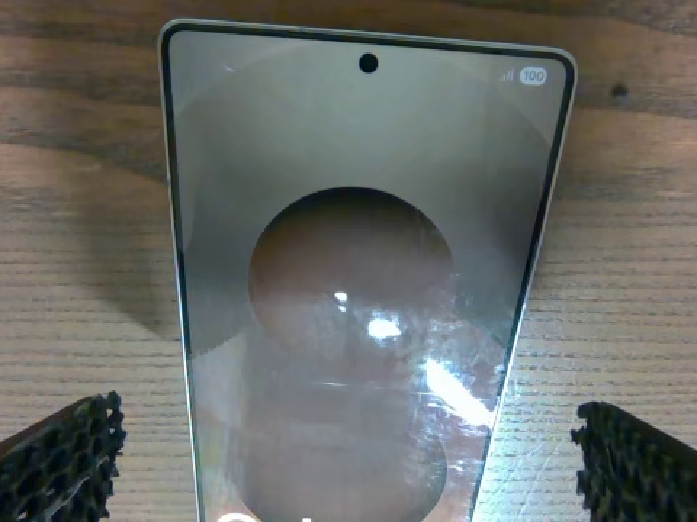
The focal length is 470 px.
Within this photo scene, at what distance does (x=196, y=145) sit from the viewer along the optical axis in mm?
99

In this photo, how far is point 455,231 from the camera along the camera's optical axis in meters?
0.106

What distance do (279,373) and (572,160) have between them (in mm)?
85

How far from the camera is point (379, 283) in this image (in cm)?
11.0

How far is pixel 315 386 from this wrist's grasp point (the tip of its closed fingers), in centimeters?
2.6

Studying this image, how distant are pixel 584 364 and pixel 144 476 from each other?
12.8 cm

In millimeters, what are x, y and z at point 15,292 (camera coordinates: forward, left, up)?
(116, 81, -8)

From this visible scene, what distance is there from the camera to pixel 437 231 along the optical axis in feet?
0.346

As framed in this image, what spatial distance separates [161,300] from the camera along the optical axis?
0.116 metres

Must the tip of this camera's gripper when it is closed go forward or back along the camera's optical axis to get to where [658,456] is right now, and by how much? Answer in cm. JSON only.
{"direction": "back", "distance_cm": 2.4}

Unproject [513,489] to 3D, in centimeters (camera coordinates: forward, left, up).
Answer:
(13.9, -5.0, -6.9)

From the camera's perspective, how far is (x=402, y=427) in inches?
4.89

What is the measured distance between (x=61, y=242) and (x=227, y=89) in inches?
2.14

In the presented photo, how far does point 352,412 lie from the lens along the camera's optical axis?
0.122 meters

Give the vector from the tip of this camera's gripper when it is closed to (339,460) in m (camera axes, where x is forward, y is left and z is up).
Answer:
(0.032, 0.004, -0.020)

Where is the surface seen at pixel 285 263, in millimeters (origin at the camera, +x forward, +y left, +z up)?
(108, 14, 0)

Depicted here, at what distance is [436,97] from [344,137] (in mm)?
20

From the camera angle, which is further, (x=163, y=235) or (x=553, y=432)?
(x=553, y=432)

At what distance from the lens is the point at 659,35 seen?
0.305 feet

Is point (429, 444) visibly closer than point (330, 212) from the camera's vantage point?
No

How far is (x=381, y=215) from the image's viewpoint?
0.104m

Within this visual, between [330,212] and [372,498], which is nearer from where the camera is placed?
[330,212]

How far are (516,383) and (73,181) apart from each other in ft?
0.390

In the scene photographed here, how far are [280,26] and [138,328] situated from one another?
79 mm

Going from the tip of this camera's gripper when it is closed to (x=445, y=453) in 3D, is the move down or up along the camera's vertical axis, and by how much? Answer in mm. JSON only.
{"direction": "down", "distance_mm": 19}
